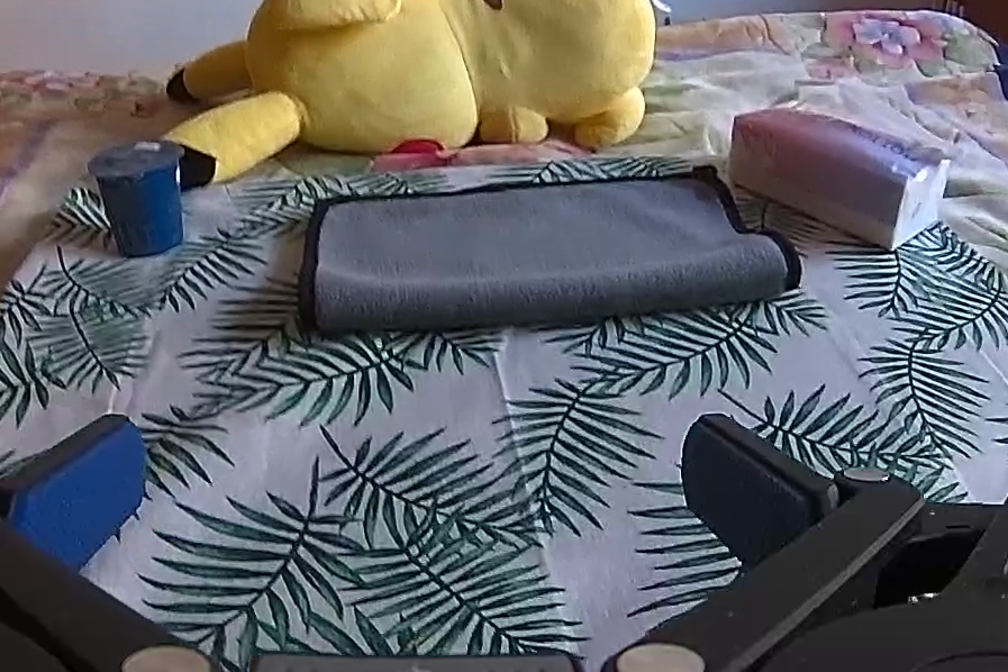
### As the camera sees it, on which side, left or right, is the yellow plush toy free to be touched without a sideways swipe also catching the pink tissue pack?
Left.

### Tap the yellow plush toy on its side farthest from the pink tissue pack. Does it scoot right or left as the camera sees it?
Right.

### Which half of a non-mirrored copy of this photo contains the blue cup, left or right?
Left.

